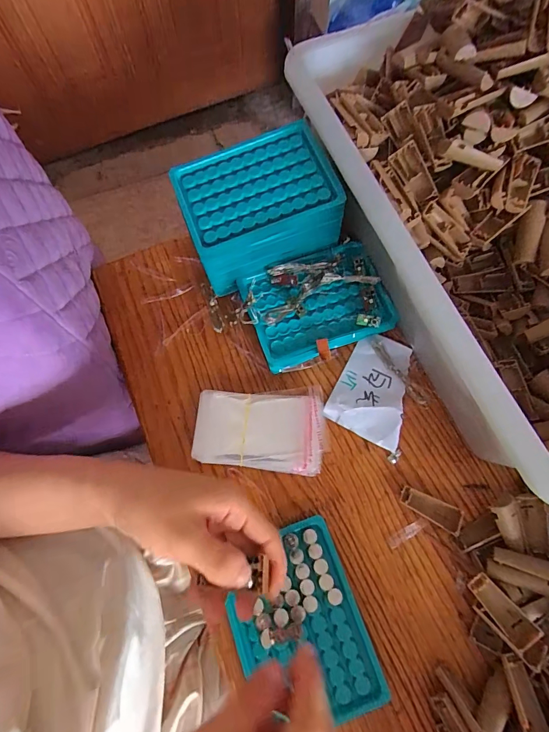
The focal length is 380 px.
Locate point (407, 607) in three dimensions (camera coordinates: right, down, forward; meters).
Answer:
(0.104, 0.189, 0.296)

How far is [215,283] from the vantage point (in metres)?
0.356

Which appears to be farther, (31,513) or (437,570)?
(437,570)

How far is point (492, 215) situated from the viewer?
30.2 cm

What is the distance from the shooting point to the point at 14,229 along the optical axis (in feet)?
0.816

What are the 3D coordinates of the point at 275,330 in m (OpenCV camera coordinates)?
(0.001, -0.033, 0.353)

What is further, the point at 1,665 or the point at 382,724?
the point at 382,724

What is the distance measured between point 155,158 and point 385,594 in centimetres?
119.7

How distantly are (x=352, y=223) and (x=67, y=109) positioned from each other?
1170 millimetres

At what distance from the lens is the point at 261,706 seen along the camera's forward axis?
19.8 cm

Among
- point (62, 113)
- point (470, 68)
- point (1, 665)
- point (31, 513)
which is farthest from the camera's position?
point (62, 113)

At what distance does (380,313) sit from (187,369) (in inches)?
7.52

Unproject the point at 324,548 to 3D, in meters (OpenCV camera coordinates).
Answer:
(0.041, 0.148, 0.307)

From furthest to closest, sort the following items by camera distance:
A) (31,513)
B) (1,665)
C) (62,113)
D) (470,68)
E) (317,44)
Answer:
(62,113) → (317,44) → (470,68) → (31,513) → (1,665)

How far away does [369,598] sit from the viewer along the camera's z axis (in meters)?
0.298

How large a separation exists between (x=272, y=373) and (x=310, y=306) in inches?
2.88

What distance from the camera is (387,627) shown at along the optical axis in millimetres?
292

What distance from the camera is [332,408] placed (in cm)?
34.4

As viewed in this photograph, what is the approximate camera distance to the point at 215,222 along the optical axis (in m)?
0.318

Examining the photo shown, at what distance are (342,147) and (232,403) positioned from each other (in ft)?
0.747

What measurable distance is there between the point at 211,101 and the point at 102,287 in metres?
1.012

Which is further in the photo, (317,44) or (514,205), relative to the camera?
(317,44)

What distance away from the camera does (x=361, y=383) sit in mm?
355
